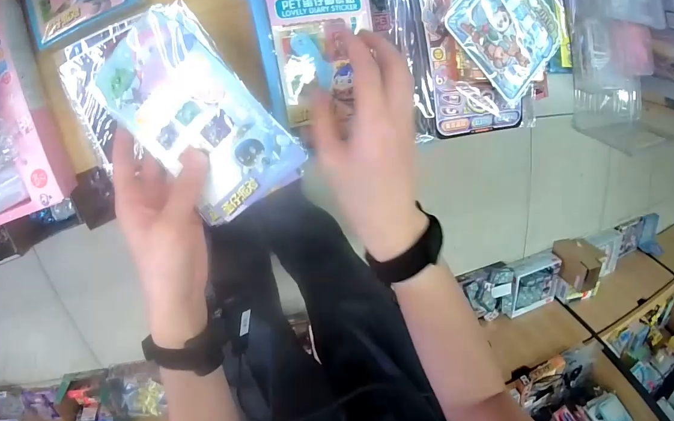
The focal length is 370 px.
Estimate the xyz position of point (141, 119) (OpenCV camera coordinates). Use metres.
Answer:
(-0.130, -0.066, 0.223)

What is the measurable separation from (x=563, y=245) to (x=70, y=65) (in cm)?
185.6

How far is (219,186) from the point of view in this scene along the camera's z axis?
0.250m

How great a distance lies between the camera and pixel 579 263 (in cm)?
148.2

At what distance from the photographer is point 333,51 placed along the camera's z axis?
0.888ft

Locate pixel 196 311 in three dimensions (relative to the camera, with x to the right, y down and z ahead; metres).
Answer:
(-0.104, 0.075, 0.254)

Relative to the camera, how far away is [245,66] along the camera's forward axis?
29.5 centimetres

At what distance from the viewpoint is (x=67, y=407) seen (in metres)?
0.999

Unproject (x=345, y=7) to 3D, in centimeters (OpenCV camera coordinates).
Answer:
(1.2, -15.7, 25.6)

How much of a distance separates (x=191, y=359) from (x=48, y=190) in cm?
18.3

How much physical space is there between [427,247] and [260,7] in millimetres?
213

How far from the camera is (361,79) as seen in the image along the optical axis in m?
0.223

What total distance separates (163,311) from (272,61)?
202 millimetres

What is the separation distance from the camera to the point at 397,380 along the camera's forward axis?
1.514 feet

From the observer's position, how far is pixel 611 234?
5.272 feet

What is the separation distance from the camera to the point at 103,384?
104.8 centimetres

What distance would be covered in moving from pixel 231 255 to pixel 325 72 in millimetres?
406
